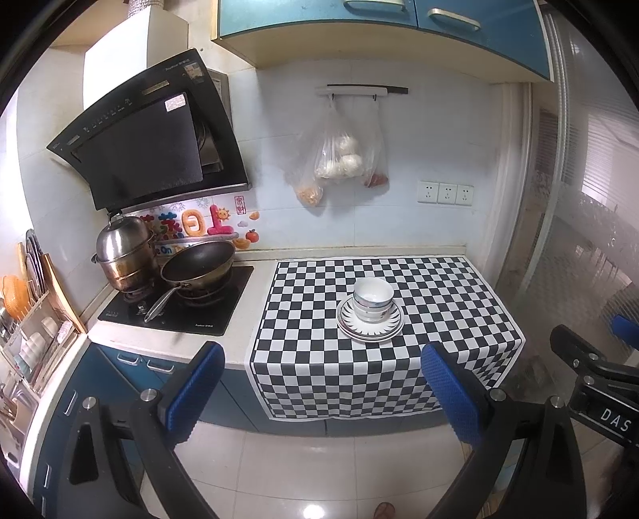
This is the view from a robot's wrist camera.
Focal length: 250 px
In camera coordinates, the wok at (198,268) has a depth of 84.3 centimetres.
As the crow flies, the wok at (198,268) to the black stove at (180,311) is 18.5 centimetres.
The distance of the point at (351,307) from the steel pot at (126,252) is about 81.6 centimetres.
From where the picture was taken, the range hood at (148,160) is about 58.2 centimetres away.
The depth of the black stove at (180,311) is 74.1 centimetres.
